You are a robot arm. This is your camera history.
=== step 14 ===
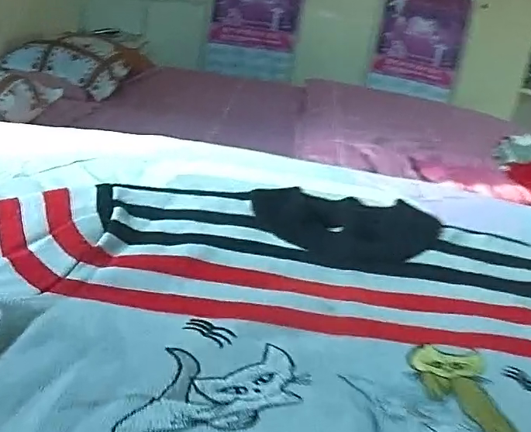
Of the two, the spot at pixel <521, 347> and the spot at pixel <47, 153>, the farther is the spot at pixel <47, 153>.
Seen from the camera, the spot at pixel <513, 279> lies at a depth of forty-two centimetres.
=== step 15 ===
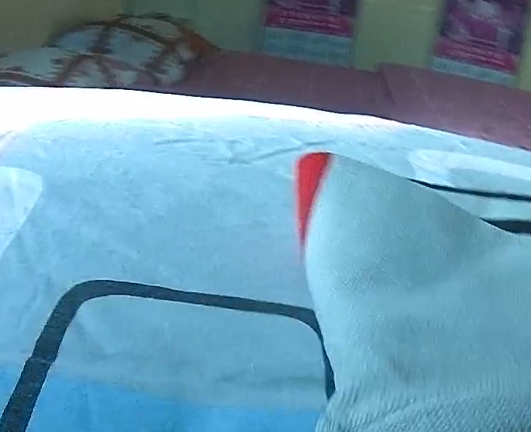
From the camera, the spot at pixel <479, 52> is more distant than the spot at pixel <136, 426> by two hundred twenty-eight centimetres.
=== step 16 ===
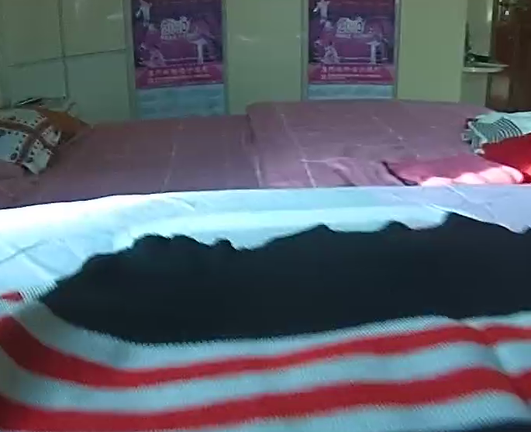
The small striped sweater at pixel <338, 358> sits twenty-two centimetres from the camera.
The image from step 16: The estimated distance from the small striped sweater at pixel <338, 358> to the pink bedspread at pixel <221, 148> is one hundred forty-six centimetres.
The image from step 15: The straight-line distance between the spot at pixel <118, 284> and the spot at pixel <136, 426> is seven centimetres.
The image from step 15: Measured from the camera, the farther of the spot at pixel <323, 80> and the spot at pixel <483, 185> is the spot at pixel <323, 80>.
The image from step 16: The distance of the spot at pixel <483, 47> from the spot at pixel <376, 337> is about three hundred fifteen centimetres.
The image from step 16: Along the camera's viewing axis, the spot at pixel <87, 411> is twenty centimetres out.
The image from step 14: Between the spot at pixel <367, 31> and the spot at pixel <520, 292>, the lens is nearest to the spot at pixel <520, 292>.
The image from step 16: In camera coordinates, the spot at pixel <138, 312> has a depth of twenty-seven centimetres.
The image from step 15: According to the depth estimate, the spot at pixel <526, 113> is one hundred sixty centimetres from the camera.
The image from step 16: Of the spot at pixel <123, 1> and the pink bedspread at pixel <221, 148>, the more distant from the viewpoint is the spot at pixel <123, 1>.
